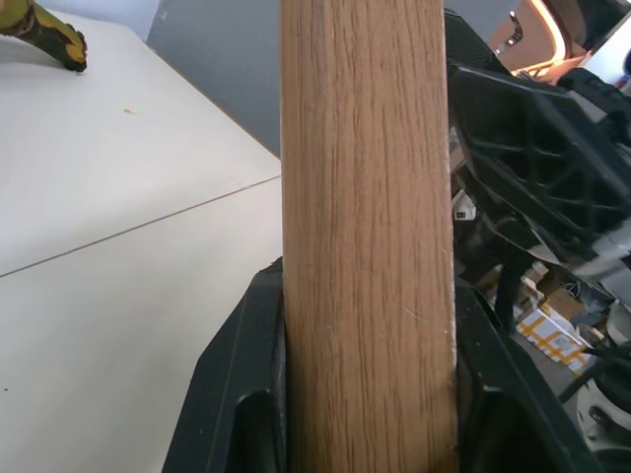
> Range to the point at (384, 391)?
63 mm
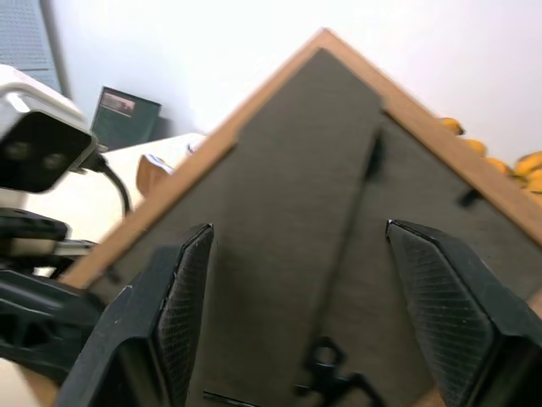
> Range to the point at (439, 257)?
76 mm
